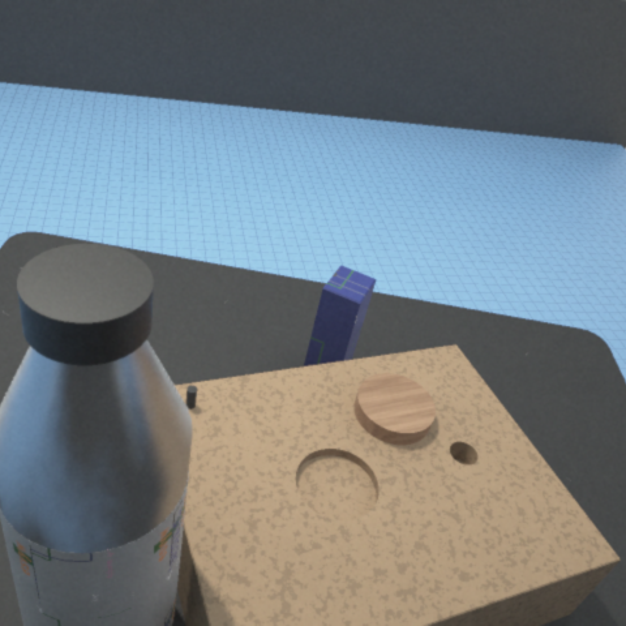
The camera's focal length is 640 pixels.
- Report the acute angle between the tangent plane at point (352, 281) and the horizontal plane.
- 0 degrees
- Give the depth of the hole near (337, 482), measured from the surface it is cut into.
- 0.5 cm
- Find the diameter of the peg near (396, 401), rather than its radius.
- 3.8 cm
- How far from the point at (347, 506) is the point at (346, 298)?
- 11.2 cm
